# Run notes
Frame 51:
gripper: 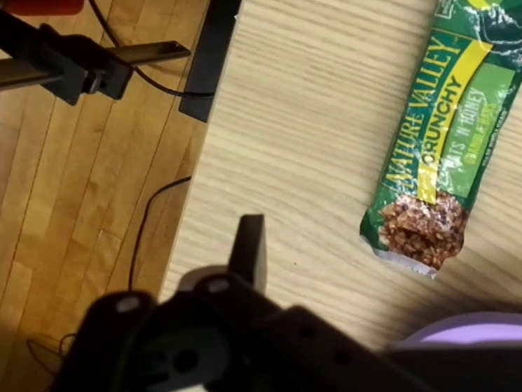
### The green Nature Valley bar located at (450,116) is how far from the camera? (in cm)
The green Nature Valley bar located at (450,116) is at a depth of 19.3 centimetres.

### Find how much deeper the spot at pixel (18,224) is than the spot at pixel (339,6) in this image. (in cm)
In this image, the spot at pixel (18,224) is behind the spot at pixel (339,6) by roughly 101.6 centimetres.

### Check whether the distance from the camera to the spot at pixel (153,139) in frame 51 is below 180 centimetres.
yep

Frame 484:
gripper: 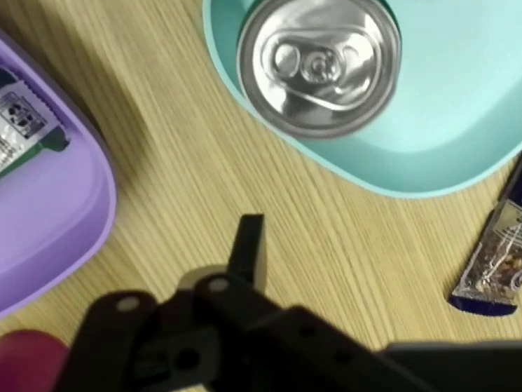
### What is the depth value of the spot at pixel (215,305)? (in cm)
From the lens, the spot at pixel (215,305) is about 10.7 centimetres away.

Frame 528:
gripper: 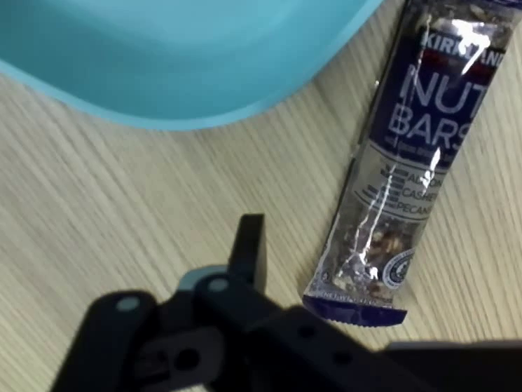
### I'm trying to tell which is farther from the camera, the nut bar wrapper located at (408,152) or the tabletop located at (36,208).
Comparing how far the nut bar wrapper located at (408,152) and the tabletop located at (36,208) are from the camera, the farther is the tabletop.

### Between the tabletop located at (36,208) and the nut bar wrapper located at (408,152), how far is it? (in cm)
As the crow flies, the nut bar wrapper located at (408,152) to the tabletop located at (36,208) is 15.1 centimetres.

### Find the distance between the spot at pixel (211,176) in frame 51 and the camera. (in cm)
Along the camera's viewing axis, the spot at pixel (211,176) in frame 51 is 25.5 centimetres out.

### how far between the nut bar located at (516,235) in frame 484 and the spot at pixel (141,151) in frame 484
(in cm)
Measured in 3D, the distance from the nut bar located at (516,235) in frame 484 to the spot at pixel (141,151) in frame 484 is 23.1 centimetres.

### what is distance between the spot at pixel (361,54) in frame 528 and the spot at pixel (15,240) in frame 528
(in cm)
A straight line from the spot at pixel (361,54) in frame 528 to the spot at pixel (15,240) in frame 528 would be 16.2 centimetres long.

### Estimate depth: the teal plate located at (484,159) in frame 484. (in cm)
The picture puts the teal plate located at (484,159) in frame 484 at a depth of 27.3 centimetres.

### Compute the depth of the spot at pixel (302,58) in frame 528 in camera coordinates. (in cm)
From where the picture was taken, the spot at pixel (302,58) in frame 528 is about 15.8 centimetres away.

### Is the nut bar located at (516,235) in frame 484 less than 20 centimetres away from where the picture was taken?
nope

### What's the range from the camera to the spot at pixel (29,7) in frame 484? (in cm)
The depth at the spot at pixel (29,7) in frame 484 is 26.5 centimetres.

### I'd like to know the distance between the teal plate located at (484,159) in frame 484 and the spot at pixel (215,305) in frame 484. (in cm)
Between the teal plate located at (484,159) in frame 484 and the spot at pixel (215,305) in frame 484, the distance is 21.6 centimetres.

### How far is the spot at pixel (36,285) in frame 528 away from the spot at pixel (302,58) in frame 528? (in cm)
The vector from the spot at pixel (36,285) in frame 528 to the spot at pixel (302,58) in frame 528 has a length of 16.0 centimetres.

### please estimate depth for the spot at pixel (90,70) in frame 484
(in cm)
The z-distance from the camera to the spot at pixel (90,70) in frame 484 is 27.9 centimetres.

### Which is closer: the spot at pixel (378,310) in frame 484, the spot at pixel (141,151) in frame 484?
For the spot at pixel (378,310) in frame 484 versus the spot at pixel (141,151) in frame 484, closer to the camera is the spot at pixel (141,151) in frame 484.

